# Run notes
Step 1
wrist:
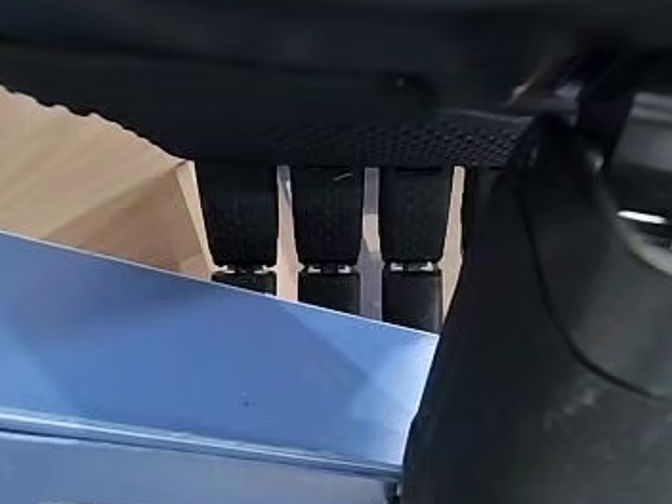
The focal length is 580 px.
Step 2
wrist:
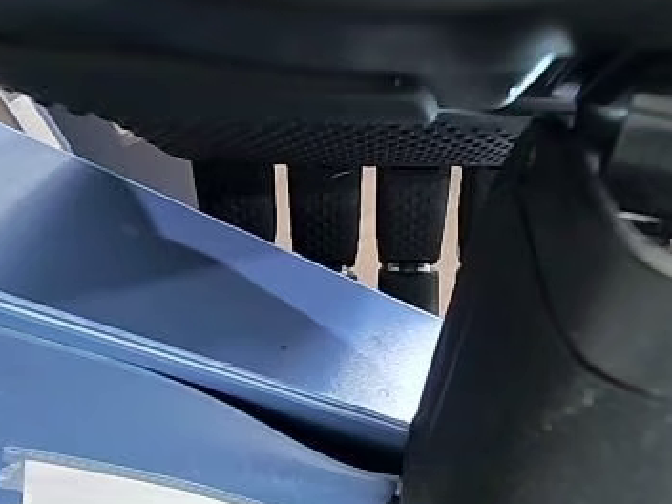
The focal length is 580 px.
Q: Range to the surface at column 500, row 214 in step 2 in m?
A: 0.063 metres.
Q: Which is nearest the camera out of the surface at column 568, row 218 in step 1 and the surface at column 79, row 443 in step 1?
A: The surface at column 568, row 218 in step 1.
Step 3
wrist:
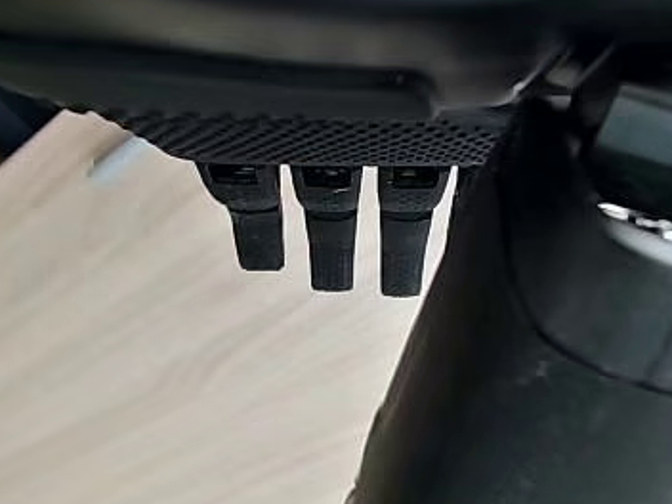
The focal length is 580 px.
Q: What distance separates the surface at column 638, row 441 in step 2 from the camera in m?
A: 0.057 metres.
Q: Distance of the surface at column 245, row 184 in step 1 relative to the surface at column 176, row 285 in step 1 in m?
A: 0.027 metres.
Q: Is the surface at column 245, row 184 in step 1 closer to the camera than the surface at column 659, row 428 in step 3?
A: No.
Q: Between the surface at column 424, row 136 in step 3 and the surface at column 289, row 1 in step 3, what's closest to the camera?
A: The surface at column 289, row 1 in step 3.
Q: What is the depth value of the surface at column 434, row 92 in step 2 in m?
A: 0.061 metres.
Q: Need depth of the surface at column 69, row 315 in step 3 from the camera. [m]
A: 0.404 metres.
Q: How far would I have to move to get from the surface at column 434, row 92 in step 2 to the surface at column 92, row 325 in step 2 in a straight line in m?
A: 0.062 metres.
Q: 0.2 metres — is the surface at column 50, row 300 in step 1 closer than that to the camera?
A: Yes.
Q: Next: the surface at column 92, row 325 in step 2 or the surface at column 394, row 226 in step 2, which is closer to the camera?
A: The surface at column 92, row 325 in step 2.
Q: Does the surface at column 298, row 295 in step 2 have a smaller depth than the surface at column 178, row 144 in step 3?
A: No.
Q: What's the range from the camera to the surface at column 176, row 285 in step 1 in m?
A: 0.123 metres.
